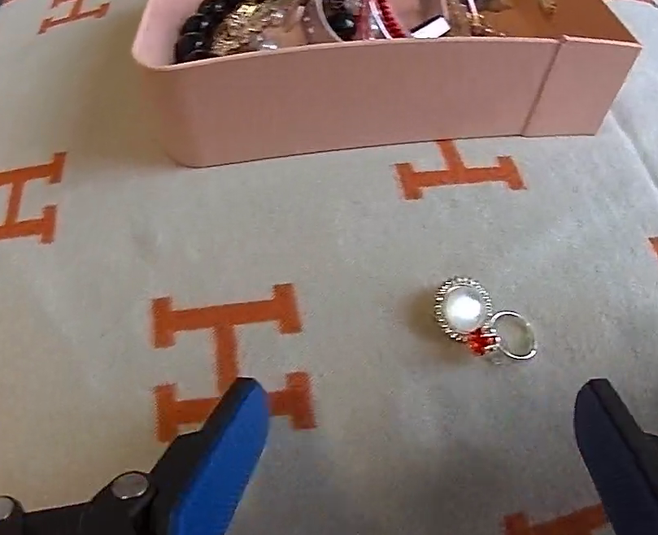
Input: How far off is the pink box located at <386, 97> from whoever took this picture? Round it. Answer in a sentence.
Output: Its depth is about 16 centimetres.
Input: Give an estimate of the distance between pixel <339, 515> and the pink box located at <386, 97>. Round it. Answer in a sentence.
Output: It's about 13 centimetres.
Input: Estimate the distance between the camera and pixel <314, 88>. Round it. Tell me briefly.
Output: Depth: 15 centimetres.
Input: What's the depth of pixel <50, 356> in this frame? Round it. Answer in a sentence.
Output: Its depth is about 14 centimetres.
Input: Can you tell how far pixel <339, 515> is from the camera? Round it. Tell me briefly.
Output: About 12 centimetres from the camera.
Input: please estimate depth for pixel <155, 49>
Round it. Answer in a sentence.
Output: I'd estimate 17 centimetres.
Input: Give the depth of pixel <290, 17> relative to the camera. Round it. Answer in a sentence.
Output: That's 17 centimetres.
